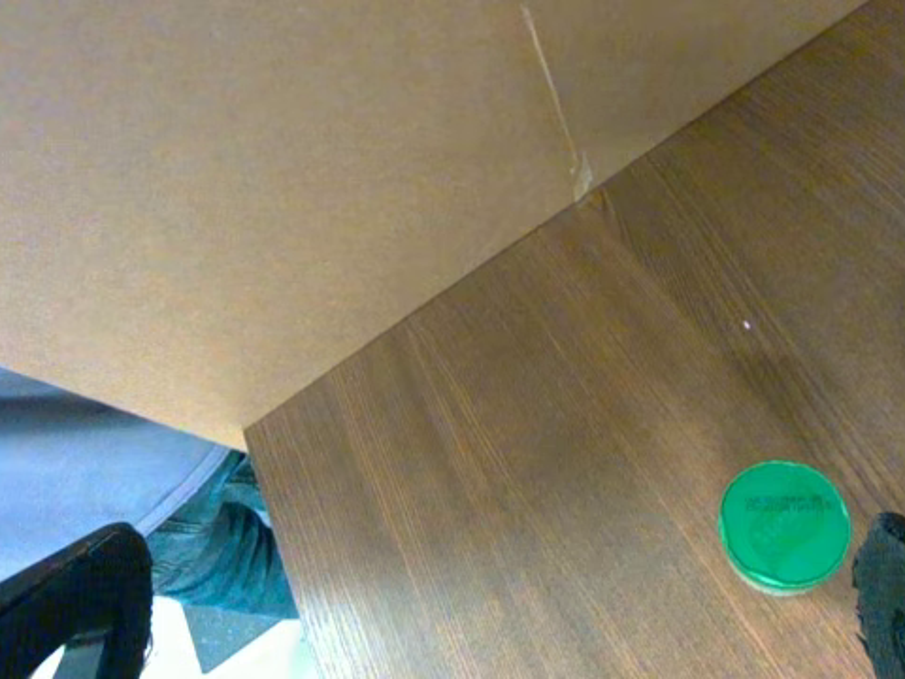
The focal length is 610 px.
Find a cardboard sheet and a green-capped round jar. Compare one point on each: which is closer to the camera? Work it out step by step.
Cardboard sheet: at (242, 170), depth ≈ 37.4 cm
Green-capped round jar: at (781, 519), depth ≈ 32.4 cm
Comparison: 32.4 < 37.4
Closer to the camera: green-capped round jar
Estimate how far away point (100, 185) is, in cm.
33.8
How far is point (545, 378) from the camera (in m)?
0.50
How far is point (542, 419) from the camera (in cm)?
48.3
